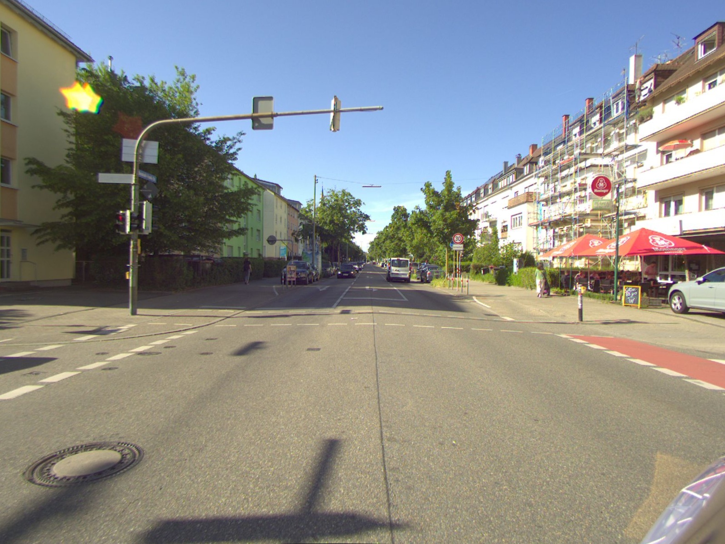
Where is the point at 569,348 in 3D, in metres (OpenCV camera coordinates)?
(3.74, 1.34, 8.41)

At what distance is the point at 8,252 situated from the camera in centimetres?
1922

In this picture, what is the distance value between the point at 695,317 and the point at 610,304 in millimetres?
3601

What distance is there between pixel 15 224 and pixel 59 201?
4240 millimetres

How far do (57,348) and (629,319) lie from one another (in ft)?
48.0

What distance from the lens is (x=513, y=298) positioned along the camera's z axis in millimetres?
20229

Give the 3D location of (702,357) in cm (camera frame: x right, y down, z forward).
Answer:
(573, 140, 799)

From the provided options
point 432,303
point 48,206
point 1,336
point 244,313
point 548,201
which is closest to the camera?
point 1,336

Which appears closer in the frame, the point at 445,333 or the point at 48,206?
the point at 445,333

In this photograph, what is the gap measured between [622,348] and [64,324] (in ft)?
40.1

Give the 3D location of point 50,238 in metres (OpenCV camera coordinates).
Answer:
(-14.28, -1.49, 19.73)

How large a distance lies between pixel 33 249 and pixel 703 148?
33.7 metres

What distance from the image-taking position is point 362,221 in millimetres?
57816

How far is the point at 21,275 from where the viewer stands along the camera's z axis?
1957 cm

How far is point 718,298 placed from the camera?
1444 centimetres

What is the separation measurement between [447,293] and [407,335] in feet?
46.2

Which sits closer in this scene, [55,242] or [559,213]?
[55,242]

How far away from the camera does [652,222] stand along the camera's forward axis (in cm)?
2373

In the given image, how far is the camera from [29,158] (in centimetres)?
1803

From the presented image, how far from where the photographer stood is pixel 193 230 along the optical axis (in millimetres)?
20611

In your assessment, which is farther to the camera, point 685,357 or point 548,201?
point 548,201

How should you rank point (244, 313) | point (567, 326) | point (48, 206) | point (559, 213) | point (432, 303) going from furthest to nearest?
point (559, 213) → point (48, 206) → point (432, 303) → point (244, 313) → point (567, 326)

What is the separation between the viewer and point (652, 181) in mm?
26565
